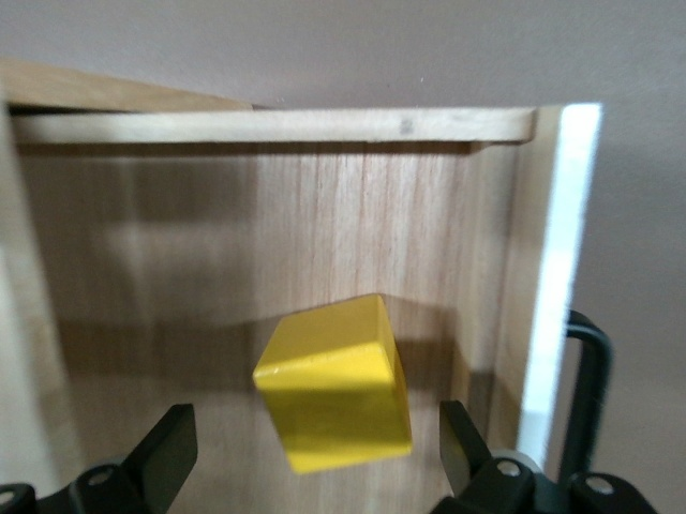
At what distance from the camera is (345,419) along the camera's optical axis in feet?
0.510

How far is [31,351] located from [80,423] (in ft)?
0.430

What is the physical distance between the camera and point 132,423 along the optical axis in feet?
0.741

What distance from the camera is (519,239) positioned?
0.129m

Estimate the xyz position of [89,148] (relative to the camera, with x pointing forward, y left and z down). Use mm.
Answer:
(184, 115, -50)

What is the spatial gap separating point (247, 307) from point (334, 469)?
0.101m

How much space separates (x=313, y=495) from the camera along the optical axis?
22.9 cm

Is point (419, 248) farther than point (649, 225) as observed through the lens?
No

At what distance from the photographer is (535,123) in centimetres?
11.7

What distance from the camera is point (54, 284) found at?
0.671 feet

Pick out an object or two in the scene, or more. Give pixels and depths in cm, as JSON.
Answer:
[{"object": "block", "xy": [334, 383], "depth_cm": 15.1}]

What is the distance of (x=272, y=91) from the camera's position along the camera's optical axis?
29.3 centimetres

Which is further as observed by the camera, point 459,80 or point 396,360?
point 459,80

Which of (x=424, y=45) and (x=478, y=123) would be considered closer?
(x=478, y=123)

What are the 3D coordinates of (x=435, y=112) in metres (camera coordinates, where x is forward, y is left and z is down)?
(0.121, -0.026, -0.043)

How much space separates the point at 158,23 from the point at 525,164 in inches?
11.21

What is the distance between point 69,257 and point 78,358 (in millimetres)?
56

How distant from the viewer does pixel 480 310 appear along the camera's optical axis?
0.504 ft
